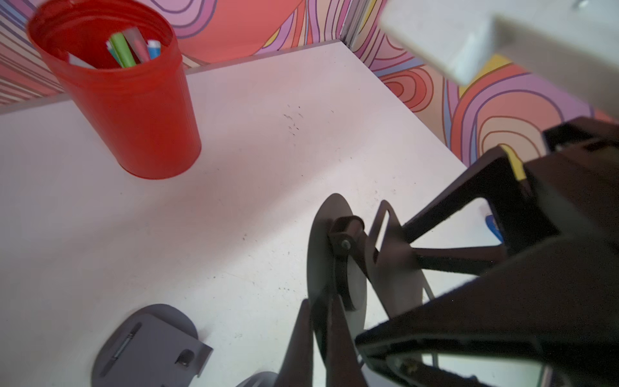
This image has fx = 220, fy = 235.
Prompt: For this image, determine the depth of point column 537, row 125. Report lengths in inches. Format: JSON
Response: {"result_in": 16.5}

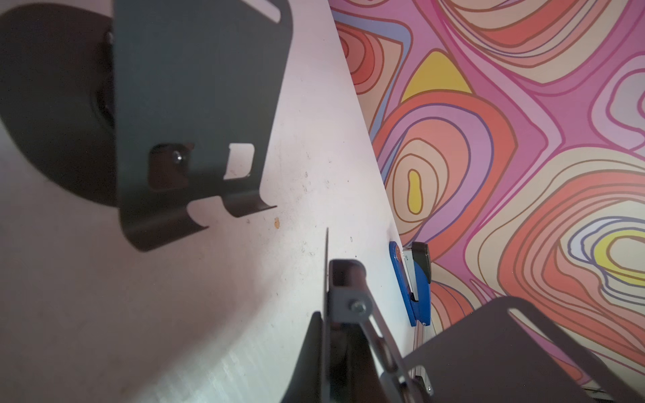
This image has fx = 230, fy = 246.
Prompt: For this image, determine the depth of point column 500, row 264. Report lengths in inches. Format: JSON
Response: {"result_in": 18.0}

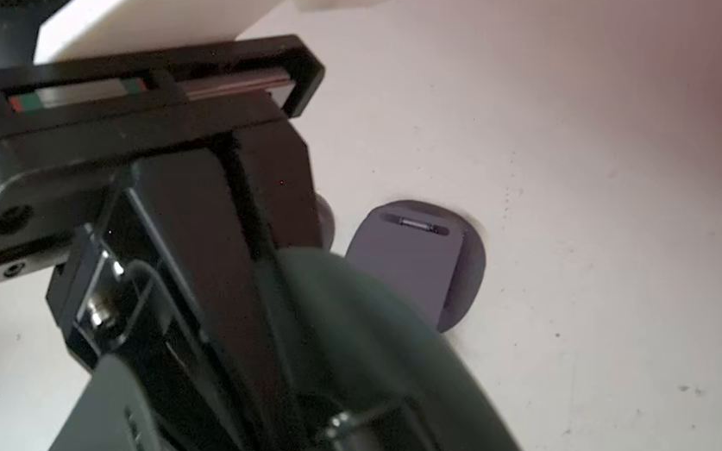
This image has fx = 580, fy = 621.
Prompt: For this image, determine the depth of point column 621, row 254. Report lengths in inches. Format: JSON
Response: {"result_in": 15.3}

